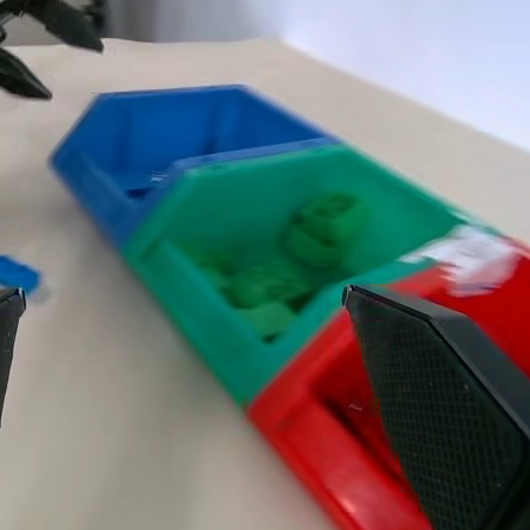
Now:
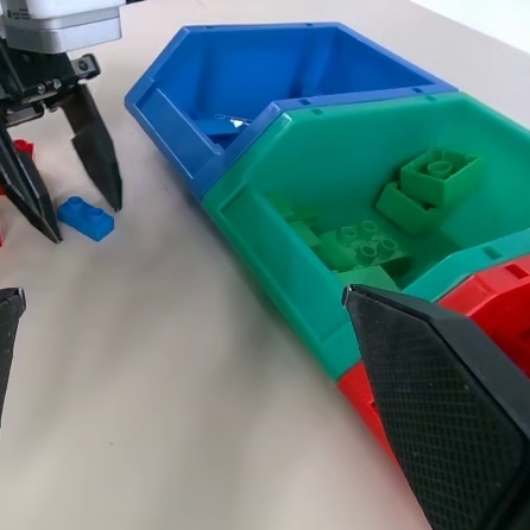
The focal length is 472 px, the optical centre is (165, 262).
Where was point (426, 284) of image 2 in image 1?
[315, 315]
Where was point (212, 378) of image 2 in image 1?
[135, 418]
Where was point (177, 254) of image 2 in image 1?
[101, 304]
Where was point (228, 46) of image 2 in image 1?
[141, 110]
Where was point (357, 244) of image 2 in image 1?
[264, 282]
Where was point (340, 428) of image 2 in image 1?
[255, 453]
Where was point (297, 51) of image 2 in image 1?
[205, 111]
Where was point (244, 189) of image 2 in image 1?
[157, 240]
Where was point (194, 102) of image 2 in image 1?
[112, 161]
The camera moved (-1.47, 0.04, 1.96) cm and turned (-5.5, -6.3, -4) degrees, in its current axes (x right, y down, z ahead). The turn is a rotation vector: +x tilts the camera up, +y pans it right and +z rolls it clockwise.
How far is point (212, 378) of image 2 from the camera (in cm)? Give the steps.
Match in image 1: (135, 418)
Lens distortion: small
Corrected for the turn = (135, 418) rotated by (5.5, 6.3, 4) degrees = (178, 368)
Shift in x = 178 - 212 = -34 px
Pixels from centre = 178 - 165 = 13 px
Depth = (focal length × move right - pixels from centre × move ahead) / shift = (472 × (-1.47) - 13 × 1.96) / (-34) = (-693.84 - 25.48) / (-34) = -719.32 / (-34) = 21.2 cm
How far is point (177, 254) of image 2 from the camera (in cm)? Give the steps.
Match in image 1: (101, 304)
Lens distortion: small
Corrected for the turn = (101, 304) rotated by (5.5, 6.3, 4) degrees = (152, 256)
Shift in x = 152 - 177 = -25 px
Pixels from centre = 152 - 165 = -13 px
Depth = (focal length × move right - pixels from centre × move ahead) / shift = (472 × (-1.47) - (-13) × 1.96) / (-25) = (-693.84 - (-25.48)) / (-25) = -668.36 / (-25) = 26.7 cm
